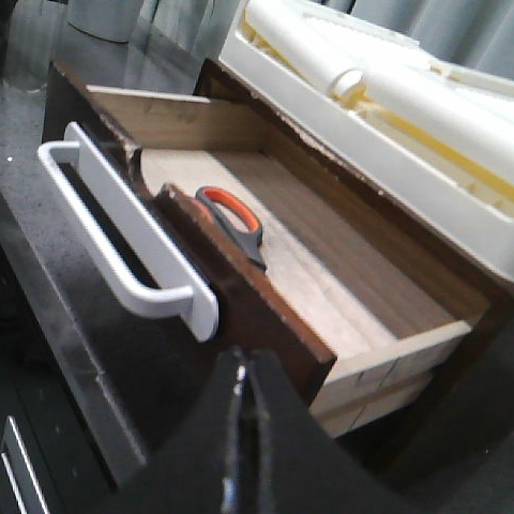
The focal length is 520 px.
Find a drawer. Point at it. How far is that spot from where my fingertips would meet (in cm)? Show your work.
Where the fingertips would meet: pixel (252, 388), depth: about 11.7 cm
Drawer: pixel (358, 307), depth: about 36.5 cm
Ahead = object depth - fingertip depth = 36.5 - 11.7 = 24.8 cm
Right of the fingertips: about 7.5 cm
Down from the fingertips: about 1.1 cm
Straight-line distance = sqrt(ahead^2 + right^2 + down^2) = sqrt(24.8^2 + 7.5^2 + 1.1^2) = 25.9 cm
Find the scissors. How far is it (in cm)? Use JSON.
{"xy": [210, 197], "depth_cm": 42.4}
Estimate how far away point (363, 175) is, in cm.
34.9
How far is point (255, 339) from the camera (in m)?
0.23
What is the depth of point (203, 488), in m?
0.07
